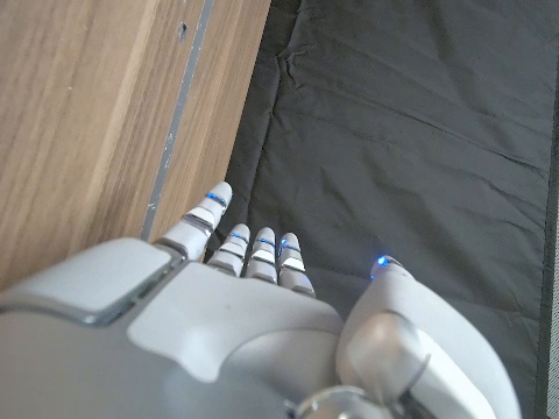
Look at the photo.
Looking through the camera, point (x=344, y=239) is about 541 millimeters away.
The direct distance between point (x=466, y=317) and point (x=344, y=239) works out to 333 millimeters.
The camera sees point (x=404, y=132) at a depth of 592 millimeters.
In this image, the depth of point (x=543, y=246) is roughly 580 millimeters.
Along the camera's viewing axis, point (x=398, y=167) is 577 millimeters out.
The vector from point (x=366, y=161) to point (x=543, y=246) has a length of 511 millimeters.
